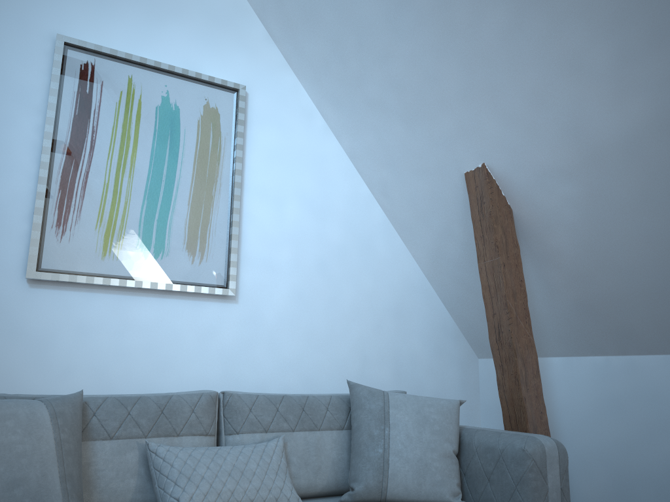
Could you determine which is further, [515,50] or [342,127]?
[342,127]

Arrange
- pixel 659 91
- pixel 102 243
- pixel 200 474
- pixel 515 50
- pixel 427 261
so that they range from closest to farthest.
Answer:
pixel 200 474, pixel 659 91, pixel 515 50, pixel 102 243, pixel 427 261

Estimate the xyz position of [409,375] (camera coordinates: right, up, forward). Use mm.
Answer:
(456, -758, 3530)

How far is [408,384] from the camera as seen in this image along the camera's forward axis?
3.51 meters

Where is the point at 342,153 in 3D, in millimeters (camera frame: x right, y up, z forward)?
(46, 596, 3557)

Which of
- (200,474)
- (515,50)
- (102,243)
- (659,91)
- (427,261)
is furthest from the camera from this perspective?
(427,261)

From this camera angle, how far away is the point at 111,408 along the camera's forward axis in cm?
206

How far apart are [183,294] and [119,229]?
44cm

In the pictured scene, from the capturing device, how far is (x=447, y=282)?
11.8 feet

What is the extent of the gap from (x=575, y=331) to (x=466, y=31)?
5.45ft

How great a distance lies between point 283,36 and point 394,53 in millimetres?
813

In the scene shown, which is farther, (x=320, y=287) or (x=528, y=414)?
(x=320, y=287)

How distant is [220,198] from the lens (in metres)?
3.06

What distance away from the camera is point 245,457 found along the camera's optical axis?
2078 mm

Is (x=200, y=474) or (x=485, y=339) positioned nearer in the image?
(x=200, y=474)

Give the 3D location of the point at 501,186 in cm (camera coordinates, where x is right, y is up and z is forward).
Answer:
(83, 32, 289)

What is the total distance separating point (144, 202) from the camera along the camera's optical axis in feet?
9.35

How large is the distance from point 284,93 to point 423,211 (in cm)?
107

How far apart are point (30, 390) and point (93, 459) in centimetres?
74

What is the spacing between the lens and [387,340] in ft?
11.4

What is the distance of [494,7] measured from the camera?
2.38 metres

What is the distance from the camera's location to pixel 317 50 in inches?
127

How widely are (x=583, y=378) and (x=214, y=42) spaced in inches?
108
